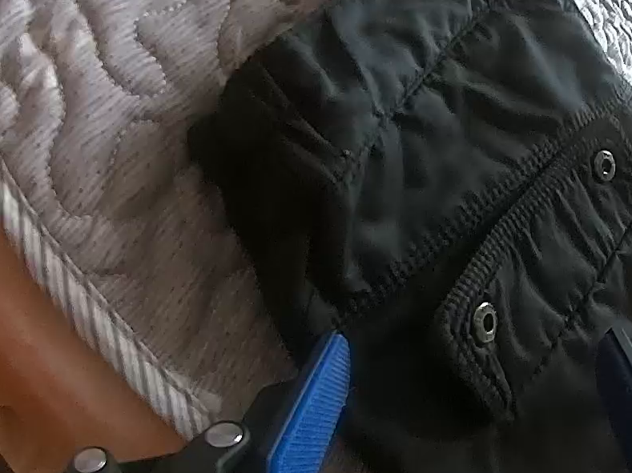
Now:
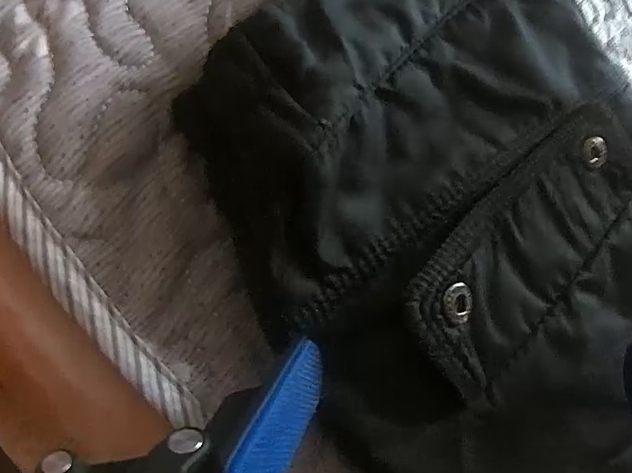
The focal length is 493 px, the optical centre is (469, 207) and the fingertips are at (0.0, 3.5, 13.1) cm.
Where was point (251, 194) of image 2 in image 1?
[272, 224]
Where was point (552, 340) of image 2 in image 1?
[571, 352]
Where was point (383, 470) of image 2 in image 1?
out of view
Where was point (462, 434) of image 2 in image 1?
[490, 449]
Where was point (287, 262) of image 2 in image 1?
[312, 290]
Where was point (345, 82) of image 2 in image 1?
[365, 111]
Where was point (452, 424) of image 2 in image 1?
[480, 439]
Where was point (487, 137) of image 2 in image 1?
[500, 156]
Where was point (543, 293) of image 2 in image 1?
[561, 307]
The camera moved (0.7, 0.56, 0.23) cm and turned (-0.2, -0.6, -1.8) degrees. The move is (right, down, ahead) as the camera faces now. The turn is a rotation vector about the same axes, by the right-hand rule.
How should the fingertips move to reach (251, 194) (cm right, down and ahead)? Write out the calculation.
Match in image 1: (272, 224)
Lens distortion: too large to triangulate
Estimated depth ≈ 11.3 cm
Right of the camera ≈ -5.4 cm
Down from the camera ≈ -0.3 cm
From the fingertips = (right, down, depth) - fingertips = (-5.4, -0.3, 11.3) - (0.0, 3.5, 13.1) = (-5.4, -3.8, -1.8) cm
Between the fingers? no
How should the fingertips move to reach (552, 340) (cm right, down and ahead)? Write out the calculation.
Match in image 1: (571, 352)
Lens distortion: small
With the camera's turn undone = (571, 352) rotated by (0.2, 0.6, 1.8) degrees = (572, 354)
Shift in x = 572 - 552 = 20 px
Pixels from centre = 572 - 469 = 103 px
Depth = (focal length * move right - pixels from centre * move ahead) / shift = (493 * 0.7 - 103 * 0.23) / 20 = (345.1 - 23.69) / 20 = 321.41 / 20 = 16.1 cm
Right of the camera ≈ 2.8 cm
Down from the camera ≈ 4.5 cm
From the fingertips = (right, down, depth) - fingertips = (2.8, 4.5, 16.1) - (0.0, 3.5, 13.1) = (2.8, 1.0, 3.0) cm
Between the fingers? no
